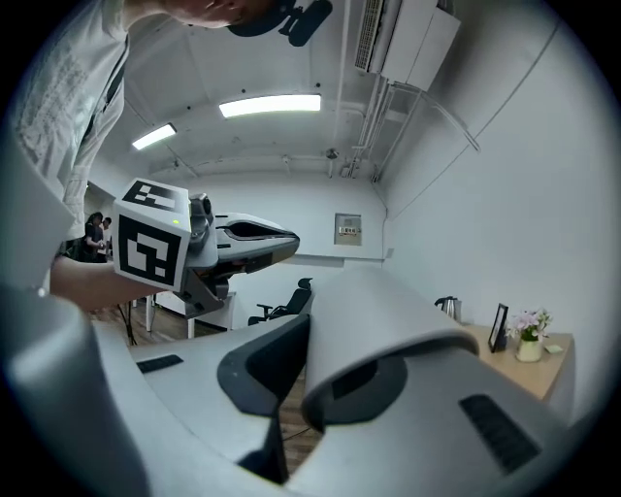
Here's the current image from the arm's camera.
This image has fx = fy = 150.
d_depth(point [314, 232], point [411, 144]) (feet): 3.0
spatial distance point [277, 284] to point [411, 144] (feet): 9.3
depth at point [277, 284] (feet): 7.5
